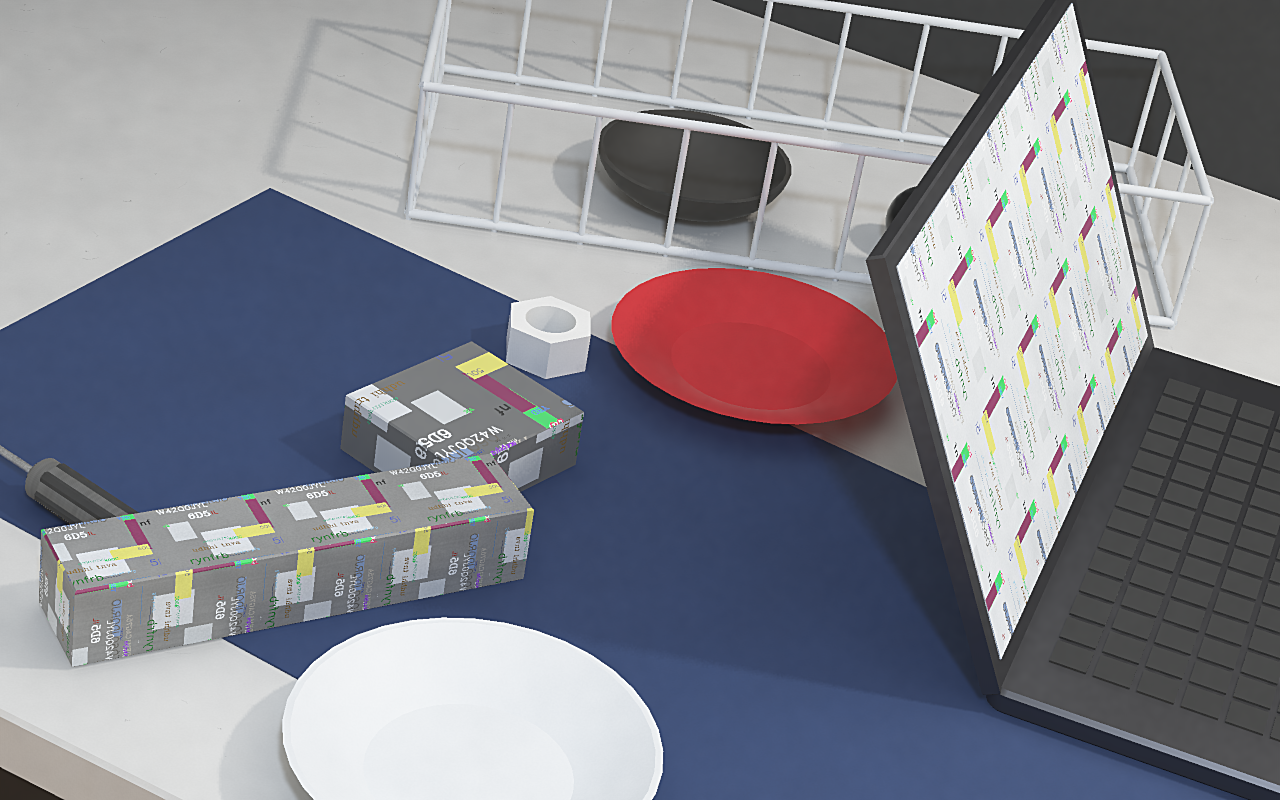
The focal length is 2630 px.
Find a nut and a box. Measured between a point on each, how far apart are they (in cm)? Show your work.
Nut: pixel (548, 337), depth ≈ 125.0 cm
Box: pixel (280, 557), depth ≈ 104.8 cm
Offset across the image ≈ 13.6 cm
Depth offset = 125.0 − 104.8 = 20.2 cm
Straight-line distance = √(offset across the image² + depth offset²) = √(13.6² + 20.2²) = 24.4 cm
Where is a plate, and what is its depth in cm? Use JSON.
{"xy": [754, 346], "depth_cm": 130.3}
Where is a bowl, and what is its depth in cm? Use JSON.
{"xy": [709, 167], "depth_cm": 145.8}
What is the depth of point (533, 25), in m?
1.59
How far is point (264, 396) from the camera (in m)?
1.21
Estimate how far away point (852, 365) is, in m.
1.29
